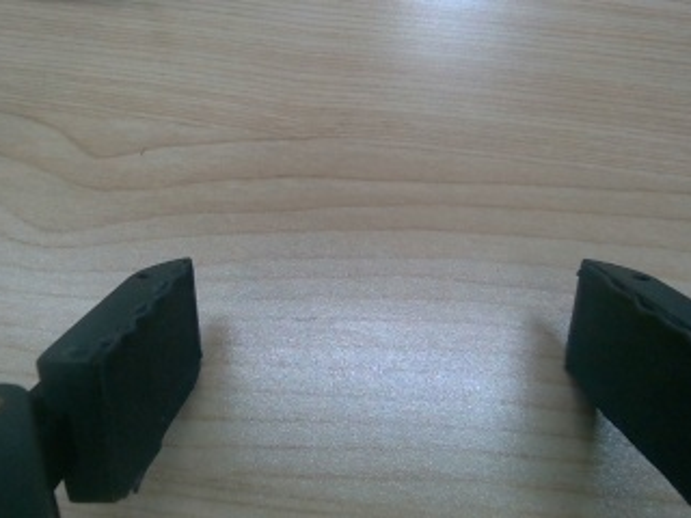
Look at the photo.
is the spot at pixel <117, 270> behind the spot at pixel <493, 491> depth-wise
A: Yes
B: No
A
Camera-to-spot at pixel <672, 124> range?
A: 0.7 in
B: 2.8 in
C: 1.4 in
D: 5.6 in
D
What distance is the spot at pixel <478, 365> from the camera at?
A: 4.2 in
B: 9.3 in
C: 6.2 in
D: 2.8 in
A
